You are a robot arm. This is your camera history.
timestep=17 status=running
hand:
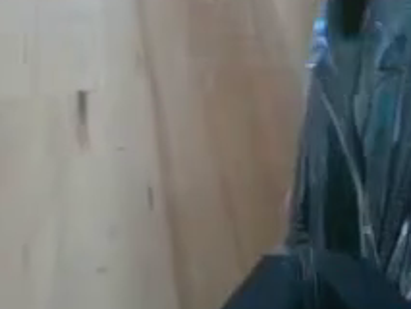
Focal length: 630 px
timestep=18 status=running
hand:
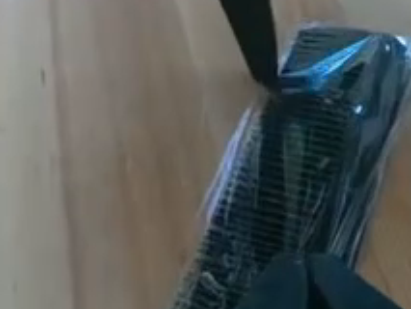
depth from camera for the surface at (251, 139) 0.107 m
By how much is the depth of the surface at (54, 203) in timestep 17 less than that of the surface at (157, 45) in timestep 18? 0.021 m
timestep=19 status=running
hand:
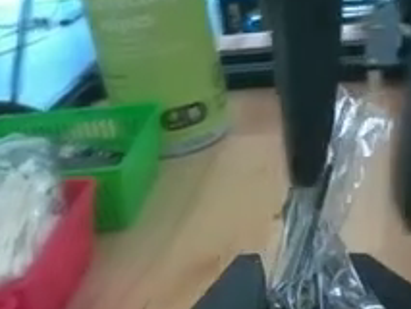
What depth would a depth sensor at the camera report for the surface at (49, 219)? 0.362 m
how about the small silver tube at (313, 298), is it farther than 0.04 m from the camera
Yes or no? Yes
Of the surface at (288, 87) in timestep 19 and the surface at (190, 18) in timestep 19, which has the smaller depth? The surface at (288, 87) in timestep 19
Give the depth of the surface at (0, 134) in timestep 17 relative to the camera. 0.106 m
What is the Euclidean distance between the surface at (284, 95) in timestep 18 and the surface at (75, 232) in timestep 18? 0.043 m
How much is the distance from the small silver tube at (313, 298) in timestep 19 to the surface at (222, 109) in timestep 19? 0.473 m
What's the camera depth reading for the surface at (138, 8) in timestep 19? 0.492 m
